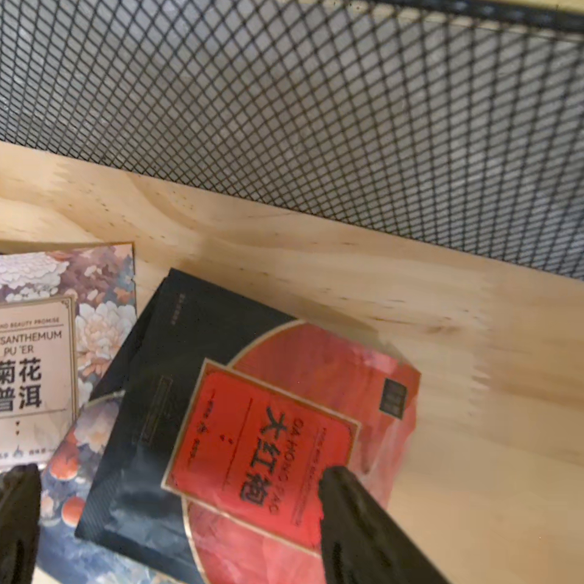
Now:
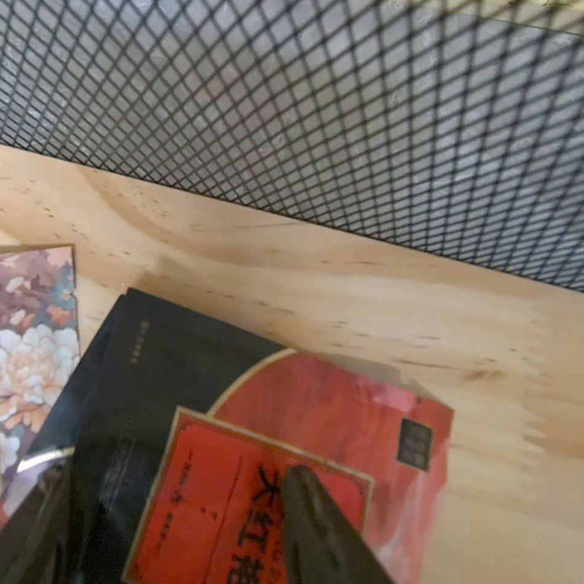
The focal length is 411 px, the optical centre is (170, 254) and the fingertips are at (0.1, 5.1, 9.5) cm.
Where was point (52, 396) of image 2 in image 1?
[115, 352]
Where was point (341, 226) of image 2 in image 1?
[343, 219]
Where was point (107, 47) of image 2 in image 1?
[143, 70]
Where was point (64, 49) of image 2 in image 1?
[106, 73]
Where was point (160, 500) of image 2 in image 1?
[190, 428]
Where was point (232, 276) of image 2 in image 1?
[244, 254]
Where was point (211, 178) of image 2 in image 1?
[232, 180]
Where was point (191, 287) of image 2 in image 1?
[213, 265]
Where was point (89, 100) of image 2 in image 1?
[129, 115]
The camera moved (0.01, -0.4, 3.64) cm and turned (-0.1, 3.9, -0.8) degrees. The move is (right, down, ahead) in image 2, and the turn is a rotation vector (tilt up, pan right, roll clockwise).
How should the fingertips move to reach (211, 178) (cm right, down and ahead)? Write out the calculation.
Match in image 1: (232, 180)
Lens distortion: small
Corrected for the turn = (232, 180) rotated by (0.1, -3.9, 0.8) degrees = (205, 181)
Shift in x = 205 − 211 = -6 px, too small to triangulate
Depth by eye ≈ 10.5 cm
Right of the camera = (x − centre x) × depth ÷ focal length = (211 − 170) × 10.5 ÷ 411 = 1.0 cm
Down from the camera = (y − centre y) × depth ÷ focal length = (178 − 254) × 10.5 ÷ 411 = -1.9 cm
Offset = (right, down, depth) − fingertips = (1.0, -1.9, 10.5) − (0.1, 5.1, 9.5) = (0.9, -7.0, 1.0) cm
Between the fingers? no
